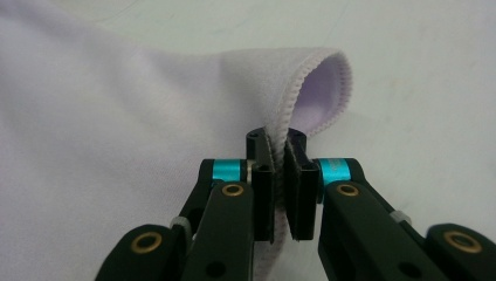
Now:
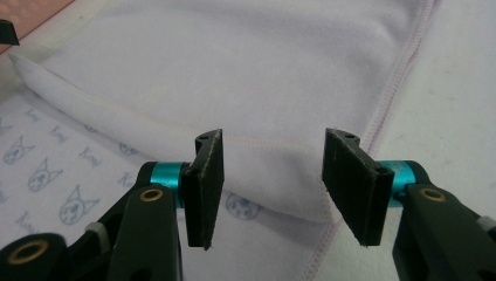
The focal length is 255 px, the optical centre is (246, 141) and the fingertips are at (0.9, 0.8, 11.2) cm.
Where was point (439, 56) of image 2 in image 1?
[397, 79]
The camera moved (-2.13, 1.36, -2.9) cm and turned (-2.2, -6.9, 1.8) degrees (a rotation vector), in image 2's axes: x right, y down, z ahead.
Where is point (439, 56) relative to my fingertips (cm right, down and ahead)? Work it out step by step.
Match in image 1: (397, 79)
Lens distortion: small
Without the rotation = (397, 79) rotated by (2.2, 6.9, -1.8) degrees = (441, 57)
Parallax in x = 441 - 439 = 2 px, too small to triangulate
Estimated depth ≈ 18.0 cm
Right of the camera = (x - centre x) * depth / focal length = (439 - 246) * 18.0 / 255 = 13.6 cm
Down from the camera = (y - centre y) * depth / focal length = (56 - 141) * 18.0 / 255 = -6.0 cm
From the fingertips = (right, down, depth) - fingertips = (13.6, -6.0, 18.0) - (0.9, 0.8, 11.2) = (12.7, -6.8, 6.8) cm
Is that point where the fingertips would close? no
